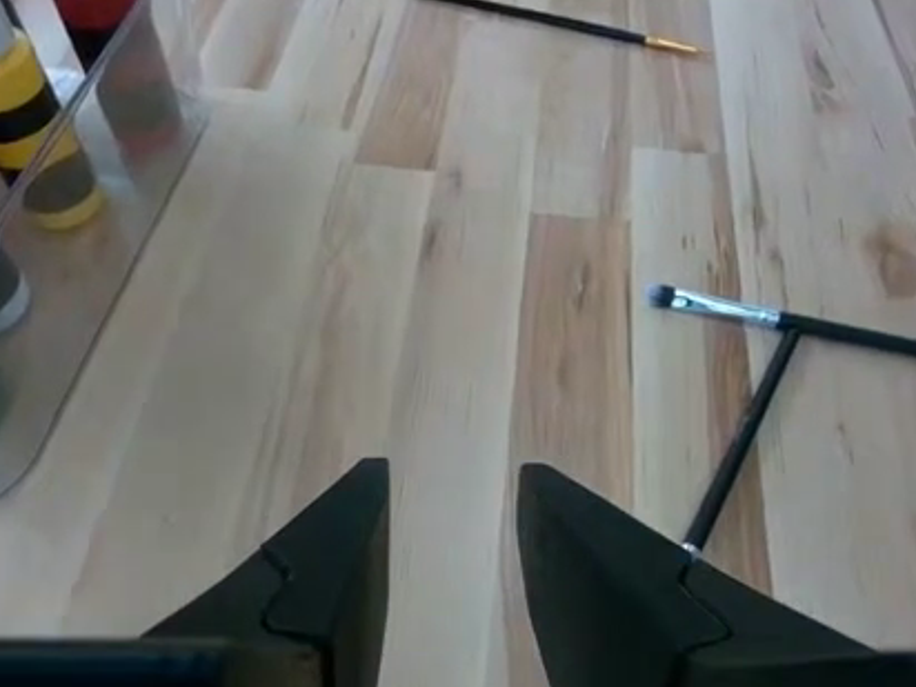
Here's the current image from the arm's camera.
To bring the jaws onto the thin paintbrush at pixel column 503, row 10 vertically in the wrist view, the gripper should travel 11 cm up.
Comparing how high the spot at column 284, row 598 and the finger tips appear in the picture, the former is lower.
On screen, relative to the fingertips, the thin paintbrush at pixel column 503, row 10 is higher.
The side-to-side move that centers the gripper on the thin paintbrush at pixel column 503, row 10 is 5 cm to the right.
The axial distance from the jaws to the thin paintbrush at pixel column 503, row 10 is 34 cm.
